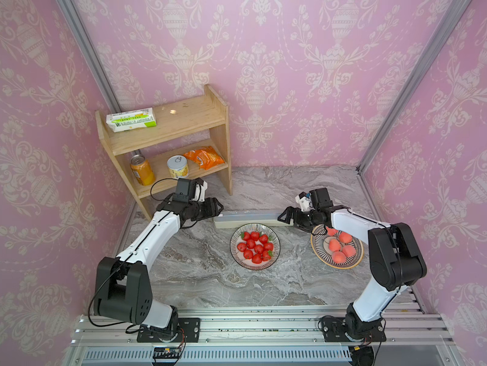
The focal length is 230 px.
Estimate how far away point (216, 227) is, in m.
0.995
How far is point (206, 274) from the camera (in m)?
0.877
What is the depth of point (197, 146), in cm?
102.5
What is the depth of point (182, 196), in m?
0.676
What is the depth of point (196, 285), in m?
0.849
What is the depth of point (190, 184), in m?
0.694
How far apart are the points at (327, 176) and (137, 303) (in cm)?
105.4
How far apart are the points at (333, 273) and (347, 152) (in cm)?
63.9
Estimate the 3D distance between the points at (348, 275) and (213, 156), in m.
0.701
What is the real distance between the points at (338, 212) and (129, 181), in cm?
69.0
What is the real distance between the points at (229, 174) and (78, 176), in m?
0.551
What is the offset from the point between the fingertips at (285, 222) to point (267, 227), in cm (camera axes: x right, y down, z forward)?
-7.6, 2.3, 0.7
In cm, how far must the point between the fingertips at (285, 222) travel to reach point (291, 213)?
9.7
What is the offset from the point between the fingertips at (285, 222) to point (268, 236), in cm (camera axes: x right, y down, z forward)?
-7.6, 6.0, -0.7
